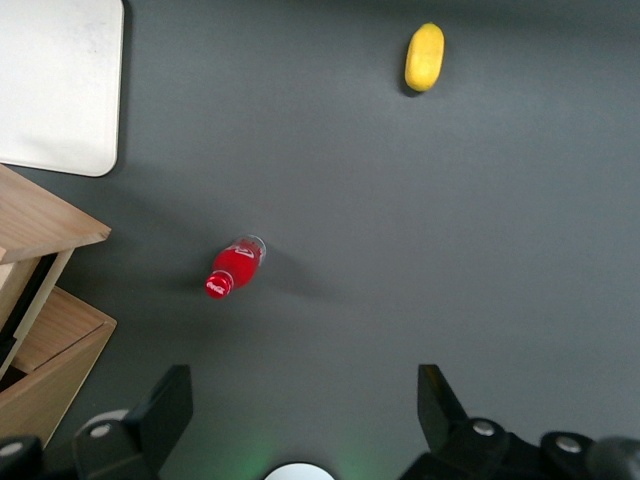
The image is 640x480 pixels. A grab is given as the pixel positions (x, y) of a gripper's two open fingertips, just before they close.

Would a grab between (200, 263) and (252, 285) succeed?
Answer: Yes

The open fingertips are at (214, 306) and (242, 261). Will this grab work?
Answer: Yes

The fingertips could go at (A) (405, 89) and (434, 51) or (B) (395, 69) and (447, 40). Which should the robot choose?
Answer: B

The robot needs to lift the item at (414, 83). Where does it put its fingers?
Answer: [[399, 56], [443, 63]]

